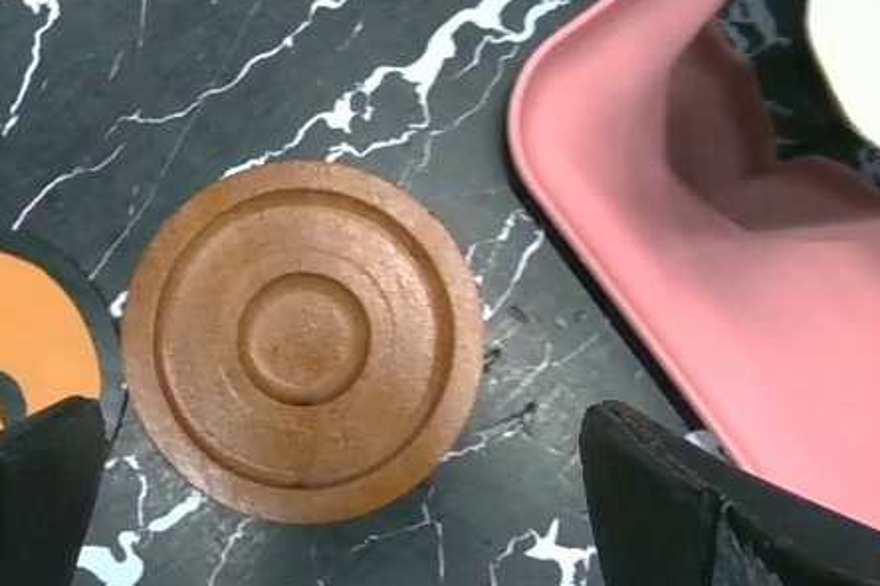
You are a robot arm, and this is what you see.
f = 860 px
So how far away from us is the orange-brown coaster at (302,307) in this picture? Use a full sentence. The orange-brown coaster at (302,307) lies at roughly 264 millimetres from the camera.
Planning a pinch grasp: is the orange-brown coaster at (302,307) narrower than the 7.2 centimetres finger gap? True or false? false
